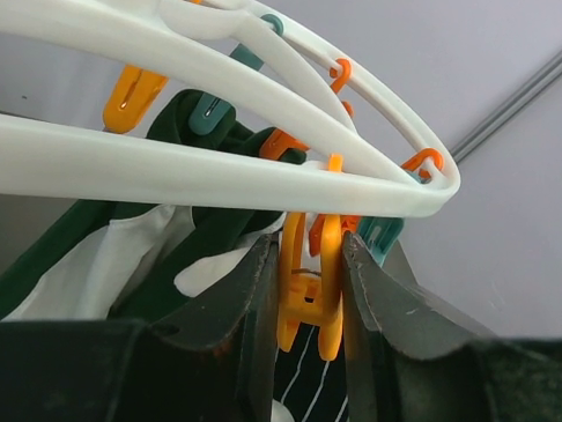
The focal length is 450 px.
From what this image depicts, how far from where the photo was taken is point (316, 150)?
13.3 cm

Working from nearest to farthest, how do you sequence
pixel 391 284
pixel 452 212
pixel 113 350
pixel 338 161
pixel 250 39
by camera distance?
pixel 113 350, pixel 391 284, pixel 338 161, pixel 250 39, pixel 452 212

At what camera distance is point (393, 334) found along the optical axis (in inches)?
2.78

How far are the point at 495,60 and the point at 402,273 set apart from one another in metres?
0.491

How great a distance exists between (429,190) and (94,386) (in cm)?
12.8

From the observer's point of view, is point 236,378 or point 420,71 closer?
point 236,378

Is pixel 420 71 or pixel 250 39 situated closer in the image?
pixel 250 39

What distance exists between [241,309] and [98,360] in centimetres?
5.2

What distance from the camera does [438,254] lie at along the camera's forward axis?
1072 millimetres

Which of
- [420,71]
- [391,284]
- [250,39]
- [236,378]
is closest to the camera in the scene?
[236,378]

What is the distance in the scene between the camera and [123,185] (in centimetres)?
8.5

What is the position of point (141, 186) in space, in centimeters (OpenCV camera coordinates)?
(-2.6, -0.5, 8.7)

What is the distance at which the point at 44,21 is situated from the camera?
90mm

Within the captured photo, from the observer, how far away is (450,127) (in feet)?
3.236

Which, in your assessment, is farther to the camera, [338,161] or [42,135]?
[338,161]

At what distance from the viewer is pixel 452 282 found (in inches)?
40.50

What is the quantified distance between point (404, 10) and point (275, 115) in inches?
27.06

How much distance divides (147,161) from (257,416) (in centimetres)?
5.5

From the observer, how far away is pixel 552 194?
86.4 centimetres

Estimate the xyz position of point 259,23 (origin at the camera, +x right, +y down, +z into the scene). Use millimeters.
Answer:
(-8, -74, 175)

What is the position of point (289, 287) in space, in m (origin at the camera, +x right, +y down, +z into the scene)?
(0.003, 0.023, 0.140)

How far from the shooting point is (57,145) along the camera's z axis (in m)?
0.075

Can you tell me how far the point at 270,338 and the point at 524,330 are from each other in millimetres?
926
